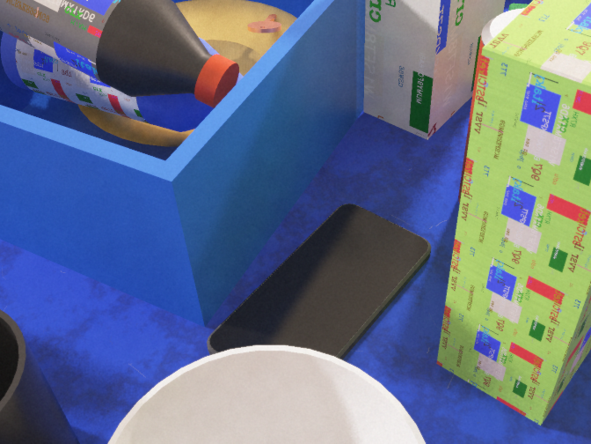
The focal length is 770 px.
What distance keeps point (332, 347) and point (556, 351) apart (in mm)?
125

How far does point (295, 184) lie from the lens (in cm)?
52.0

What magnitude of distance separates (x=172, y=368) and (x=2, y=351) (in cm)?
10.3

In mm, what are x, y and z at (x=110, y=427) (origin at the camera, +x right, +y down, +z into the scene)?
(-101, 112, 417)

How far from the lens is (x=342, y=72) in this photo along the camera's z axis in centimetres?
53.2

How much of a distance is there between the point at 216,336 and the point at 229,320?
0.042 feet

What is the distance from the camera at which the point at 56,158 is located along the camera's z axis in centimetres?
41.2

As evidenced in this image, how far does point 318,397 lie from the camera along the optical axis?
1.257 ft

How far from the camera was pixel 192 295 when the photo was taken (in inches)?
17.39

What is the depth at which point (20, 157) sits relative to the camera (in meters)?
0.43

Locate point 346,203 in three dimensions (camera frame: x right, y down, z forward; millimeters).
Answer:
(35, -13, 527)

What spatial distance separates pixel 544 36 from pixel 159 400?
0.759ft

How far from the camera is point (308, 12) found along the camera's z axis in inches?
18.61

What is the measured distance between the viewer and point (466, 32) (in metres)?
0.54

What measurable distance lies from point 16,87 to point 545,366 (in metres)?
0.45

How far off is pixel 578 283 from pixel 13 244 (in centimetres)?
36.2

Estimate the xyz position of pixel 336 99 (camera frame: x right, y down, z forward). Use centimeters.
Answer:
(2.8, -8.5, 53.7)

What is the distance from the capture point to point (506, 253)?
343 millimetres
